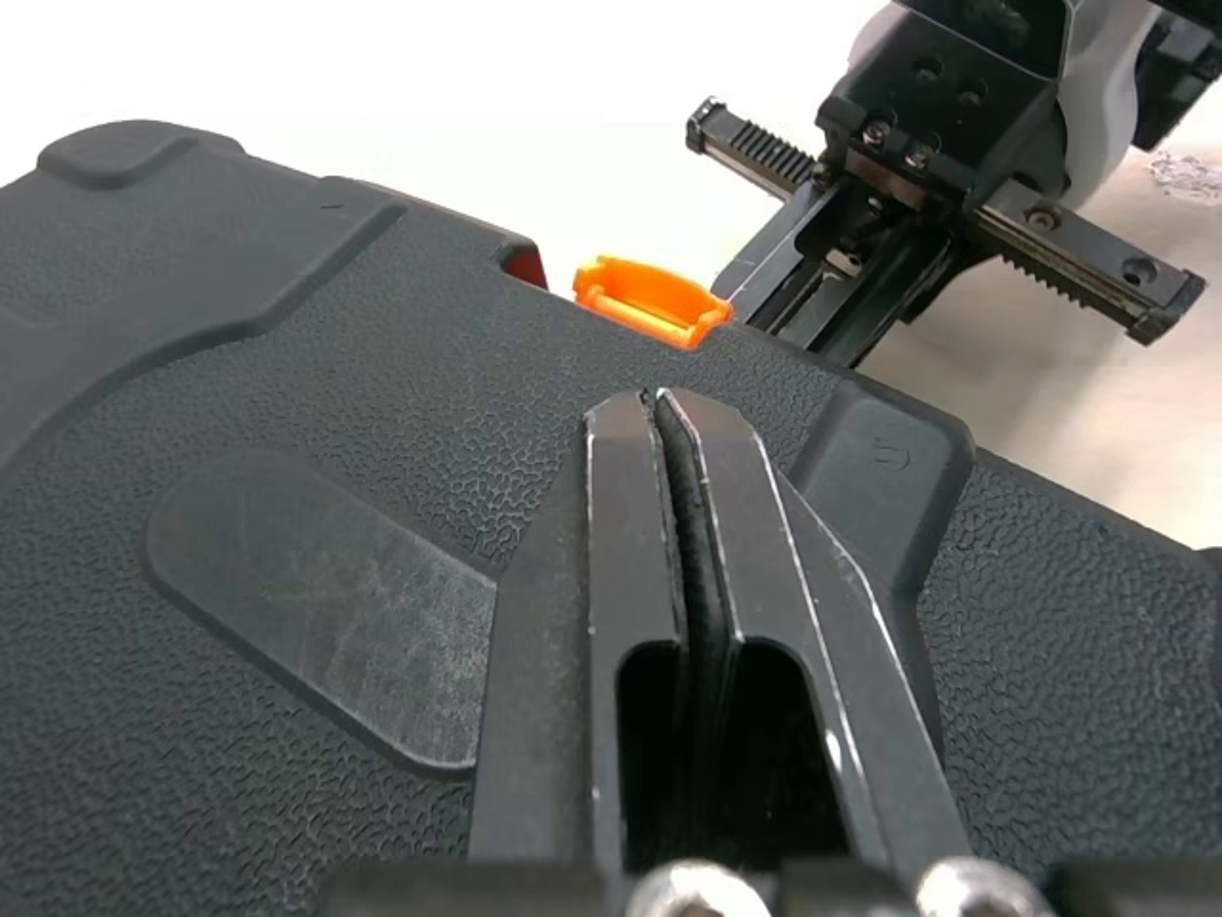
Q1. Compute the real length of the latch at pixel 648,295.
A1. About 2.9 centimeters

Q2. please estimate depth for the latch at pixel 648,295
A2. About 14.2 centimeters

